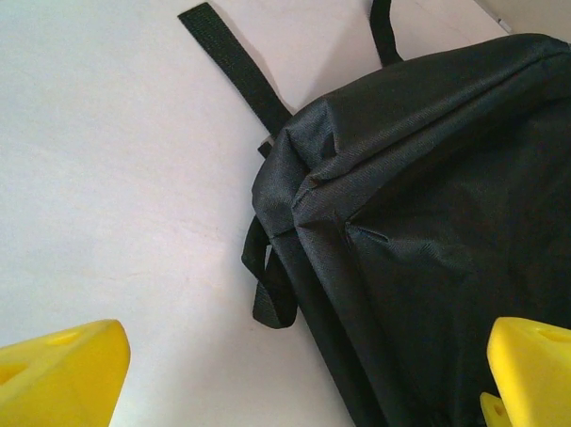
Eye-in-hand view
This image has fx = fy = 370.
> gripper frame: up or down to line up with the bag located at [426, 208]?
down
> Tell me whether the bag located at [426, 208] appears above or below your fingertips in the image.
above
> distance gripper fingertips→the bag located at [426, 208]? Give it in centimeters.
13.9
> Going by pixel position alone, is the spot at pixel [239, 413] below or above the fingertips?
below
